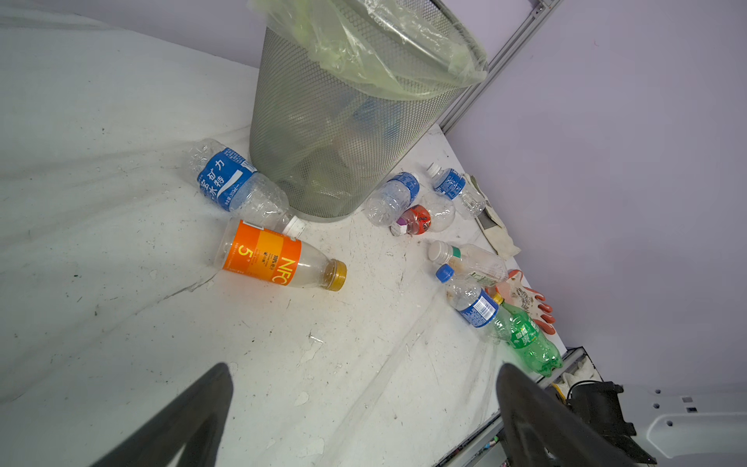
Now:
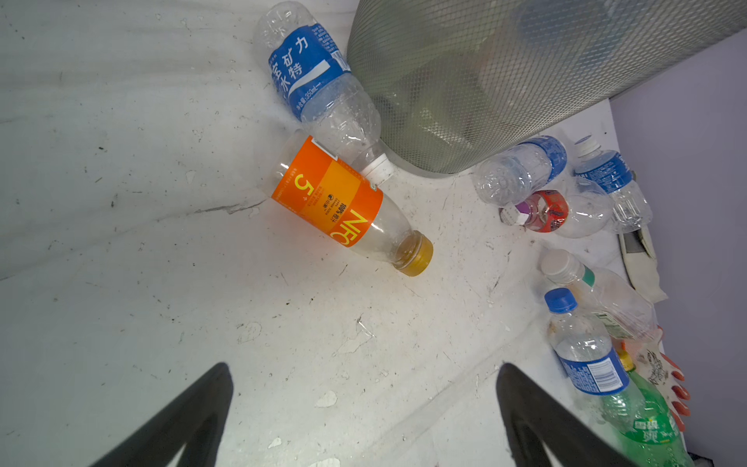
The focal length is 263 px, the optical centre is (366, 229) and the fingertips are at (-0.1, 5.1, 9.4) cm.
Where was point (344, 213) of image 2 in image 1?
[278, 261]
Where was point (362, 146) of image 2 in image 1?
[278, 215]
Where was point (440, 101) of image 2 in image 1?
[322, 174]
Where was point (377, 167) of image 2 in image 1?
[293, 225]
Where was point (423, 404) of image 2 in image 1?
[373, 378]
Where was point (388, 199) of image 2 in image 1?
[306, 244]
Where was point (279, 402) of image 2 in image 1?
[266, 413]
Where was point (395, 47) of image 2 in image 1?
[284, 152]
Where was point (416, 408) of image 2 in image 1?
[369, 382]
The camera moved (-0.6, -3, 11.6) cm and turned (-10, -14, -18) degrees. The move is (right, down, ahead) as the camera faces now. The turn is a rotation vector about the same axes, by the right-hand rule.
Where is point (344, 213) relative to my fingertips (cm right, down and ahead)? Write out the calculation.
Match in image 1: (278, 261)
Lens distortion: small, but non-square pixels can throw off triangulation
Depth ≈ 20.6 cm
Right of the camera = (x - centre x) · depth / focal length = (344 - 366) · 20.6 / 263 = -1.7 cm
Down from the camera = (y - centre y) · depth / focal length = (213 - 229) · 20.6 / 263 = -1.3 cm
From the fingertips = (right, down, depth) - fingertips = (-1.7, -1.3, 20.6) - (-0.1, 5.1, 9.4) = (-1.6, -6.4, 11.2) cm
If I closed now, would that point be between the fingertips? no
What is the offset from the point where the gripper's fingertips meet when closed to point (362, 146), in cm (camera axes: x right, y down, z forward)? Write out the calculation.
Match in image 1: (278, 215)
Lens distortion: small
With the camera's turn undone = (278, 215) rotated by (10, 14, 18) degrees = (358, 154)
Parallax in y = 154 - 146 = 8 px, too small to triangulate
Depth ≈ 23.7 cm
Right of the camera ≈ -0.4 cm
Down from the camera ≈ -7.0 cm
From the fingertips = (right, down, depth) - fingertips = (-0.4, -7.0, 23.7) - (-0.1, 5.1, 9.4) = (-0.3, -12.1, 14.3) cm
If I closed now, would that point be between the fingertips? no
